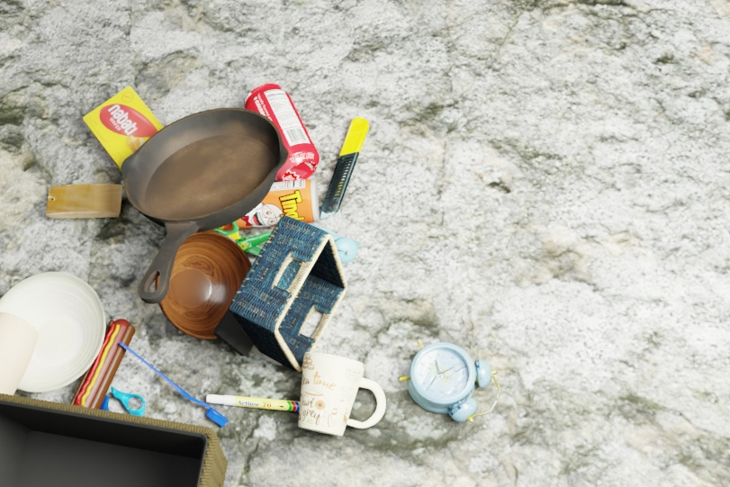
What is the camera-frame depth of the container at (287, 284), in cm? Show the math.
Opposite edges: (328, 232), (259, 350)
True span parallel to the image plane ~ 17.8 cm
Apparent span = sqrt((328 - 259)**2 + (350 - 232)**2) = 137 px
Focal length ~ 830 px
Distance = focal length * true span / apparent span = 830 * 17.8 / 137 = 107.8 cm
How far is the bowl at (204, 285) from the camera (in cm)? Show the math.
Opposite edges: (224, 235), (178, 330)
True span parallel to the image plane ~ 14.7 cm
Apparent span = sqrt((224 - 178)**2 + (330 - 235)**2) = 106 px
Distance = focal length * true span / apparent span = 830 * 14.7 / 106 = 115.1 cm
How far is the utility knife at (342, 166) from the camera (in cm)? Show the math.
Opposite edges: (362, 117), (326, 215)
True span parallel to the image plane ~ 15.3 cm
Apparent span = sqrt((362 - 326)**2 + (215 - 117)**2) = 104 px
Distance = focal length * true span / apparent span = 830 * 15.3 / 104 = 122.1 cm
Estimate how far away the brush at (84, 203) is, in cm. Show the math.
Opposite edges: (46, 200), (122, 200)
True span parallel to the image plane ~ 11.5 cm
Apparent span = 122 - 46 = 76 px
Distance = focal length * true span / apparent span = 830 * 11.5 / 76 = 125.6 cm
